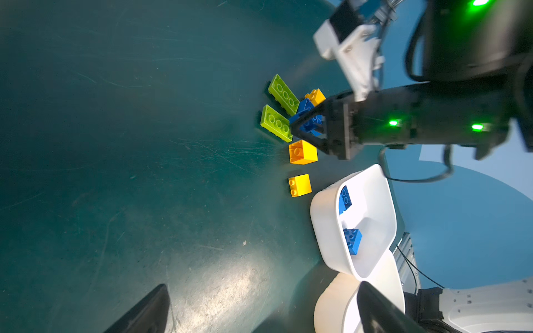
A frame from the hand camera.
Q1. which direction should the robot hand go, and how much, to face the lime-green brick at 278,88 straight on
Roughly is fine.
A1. For a straight-on approach to the lime-green brick at 278,88, shift the end effector 3 cm right and 8 cm up.

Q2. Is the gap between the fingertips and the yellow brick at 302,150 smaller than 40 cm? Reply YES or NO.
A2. YES

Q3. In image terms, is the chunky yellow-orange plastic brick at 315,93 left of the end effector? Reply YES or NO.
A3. NO

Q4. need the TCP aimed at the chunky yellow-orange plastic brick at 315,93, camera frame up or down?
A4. To point straight at the chunky yellow-orange plastic brick at 315,93, the robot's hand shifts in its camera picture up.

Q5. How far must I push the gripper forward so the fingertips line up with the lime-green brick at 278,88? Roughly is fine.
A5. In the gripper's forward direction, the gap from the tips to the lime-green brick at 278,88 measures 29 cm.

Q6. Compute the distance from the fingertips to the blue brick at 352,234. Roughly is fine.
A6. Distance from the fingertips to the blue brick at 352,234: 34 cm.

